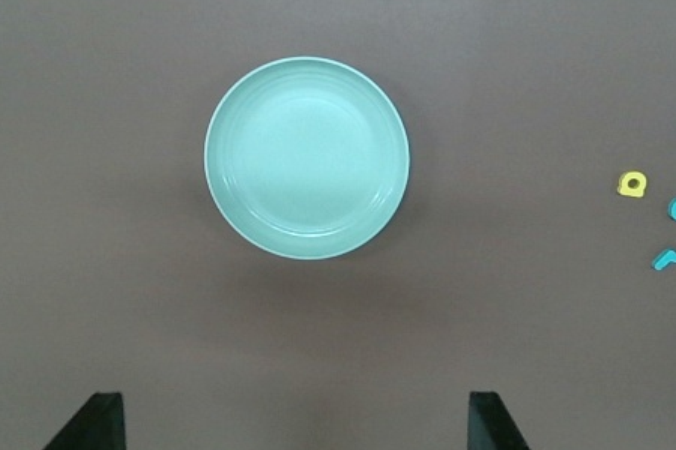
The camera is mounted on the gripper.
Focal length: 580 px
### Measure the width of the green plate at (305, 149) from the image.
19.8 centimetres

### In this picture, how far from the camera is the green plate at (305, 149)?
58.1 centimetres

